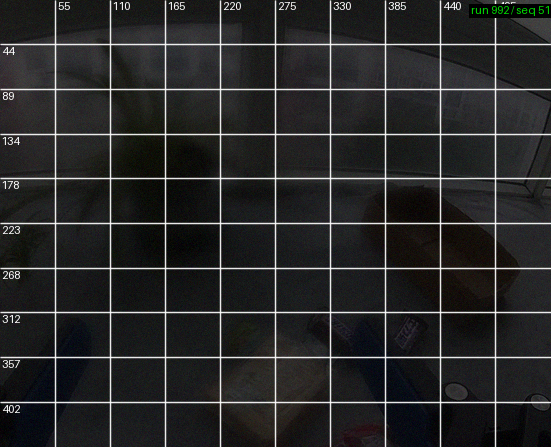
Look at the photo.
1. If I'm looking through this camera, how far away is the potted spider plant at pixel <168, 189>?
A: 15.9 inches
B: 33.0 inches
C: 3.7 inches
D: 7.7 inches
A: 15.9 inches
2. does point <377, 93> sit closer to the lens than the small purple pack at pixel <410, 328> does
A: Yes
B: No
B: No
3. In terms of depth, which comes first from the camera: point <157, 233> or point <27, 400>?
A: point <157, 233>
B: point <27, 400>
B: point <27, 400>
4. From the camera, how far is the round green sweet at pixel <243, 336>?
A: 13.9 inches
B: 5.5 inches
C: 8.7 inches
A: 13.9 inches
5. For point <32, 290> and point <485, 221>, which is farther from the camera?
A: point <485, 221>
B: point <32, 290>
A: point <485, 221>
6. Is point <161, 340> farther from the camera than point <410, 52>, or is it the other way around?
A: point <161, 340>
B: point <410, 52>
B: point <410, 52>
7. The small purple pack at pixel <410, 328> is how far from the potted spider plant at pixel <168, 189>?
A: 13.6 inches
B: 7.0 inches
A: 13.6 inches
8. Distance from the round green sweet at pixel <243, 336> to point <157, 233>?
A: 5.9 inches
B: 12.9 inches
A: 5.9 inches
